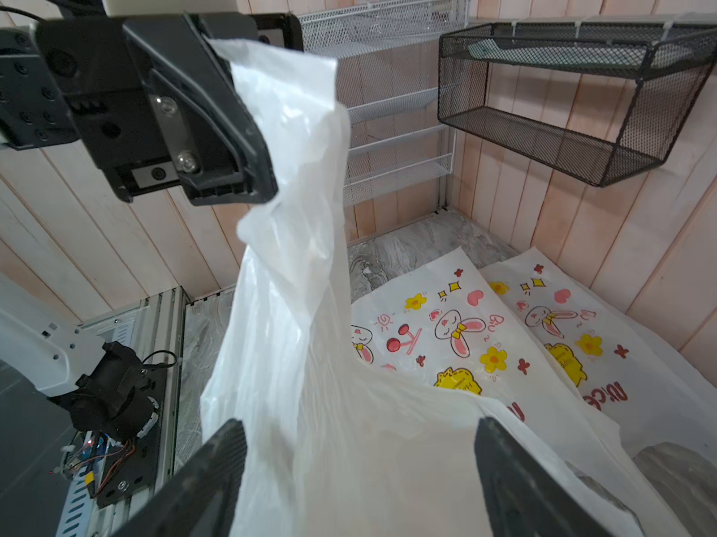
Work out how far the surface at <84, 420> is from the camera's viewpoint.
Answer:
approximately 395 mm
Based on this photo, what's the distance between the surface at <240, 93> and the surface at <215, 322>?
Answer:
approximately 618 mm
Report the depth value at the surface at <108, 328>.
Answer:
approximately 651 mm
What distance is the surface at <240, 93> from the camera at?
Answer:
approximately 91 mm
